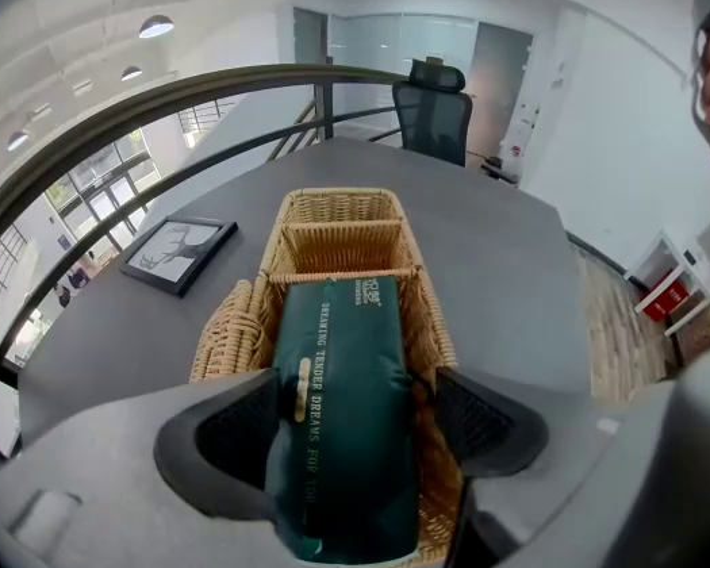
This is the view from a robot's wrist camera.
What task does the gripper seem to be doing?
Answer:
placing or picking up a green pack
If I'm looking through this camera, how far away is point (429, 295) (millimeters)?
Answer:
about 138 millimetres
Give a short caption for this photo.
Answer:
Gripper over a wicker basket on a grey table
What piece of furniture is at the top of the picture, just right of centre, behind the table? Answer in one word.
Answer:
chair
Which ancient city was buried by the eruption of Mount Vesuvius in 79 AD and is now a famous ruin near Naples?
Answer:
Pompeii
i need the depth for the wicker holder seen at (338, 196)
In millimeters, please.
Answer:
about 228 millimetres
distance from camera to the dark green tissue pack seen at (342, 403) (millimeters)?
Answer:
about 100 millimetres
